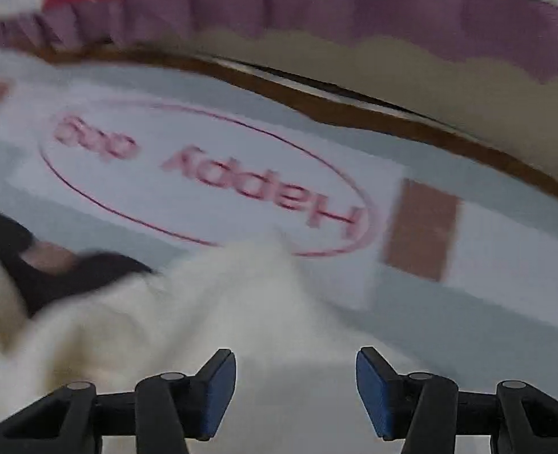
For this image, determine the depth of the spot at x=40, y=233. [centimetres] Leave out the unit.
Answer: 27.7
In this picture, how far from the camera is the spot at x=393, y=306 in centimetres? Leave out the unit.
Answer: 24.4
Which is nearer to us in this shot, the spot at x=107, y=180 or the spot at x=19, y=341?
Answer: spot at x=19, y=341
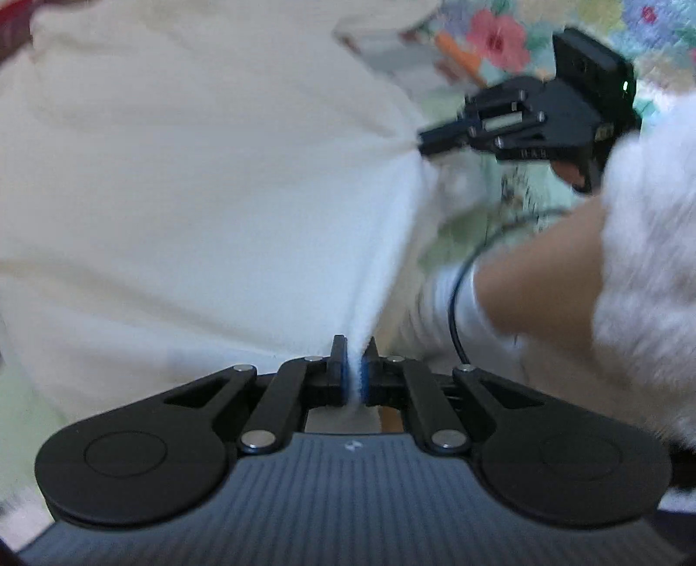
For this image, determine the depth of the spot at x=168, y=195. [centimetres] Leave out the unit.
Answer: 21.6
In this picture, how far from the camera is the spot at x=175, y=176 in centimetres? Leave out the unit.
Answer: 22.3
Which is nearer to us in this shot, the spot at x=143, y=229 or the spot at x=326, y=476?
Answer: spot at x=326, y=476
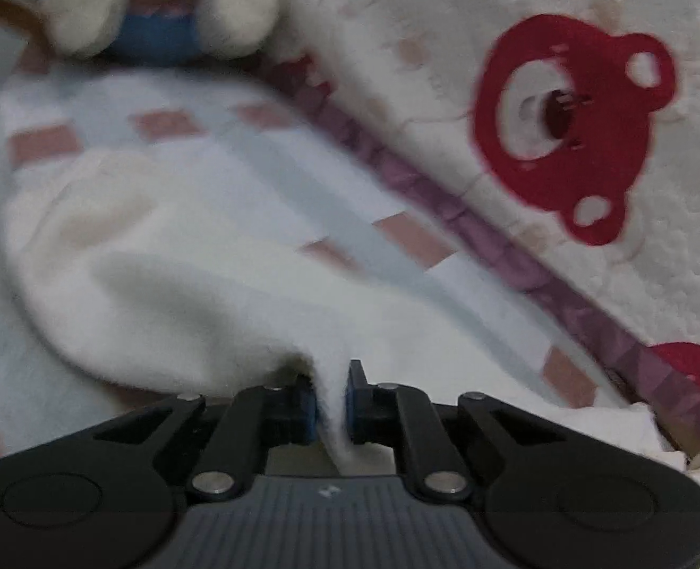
For this image, determine the depth of the spot at x=569, y=523. [centimetres] Leave out the unit.
Answer: 4.7
In this picture, how far from the camera is the spot at x=6, y=319 in centimetres? Leave out the unit.
Answer: 14.4
Which is nearer to us in this shot, the spot at x=0, y=169 or the spot at x=67, y=268?
Answer: spot at x=67, y=268
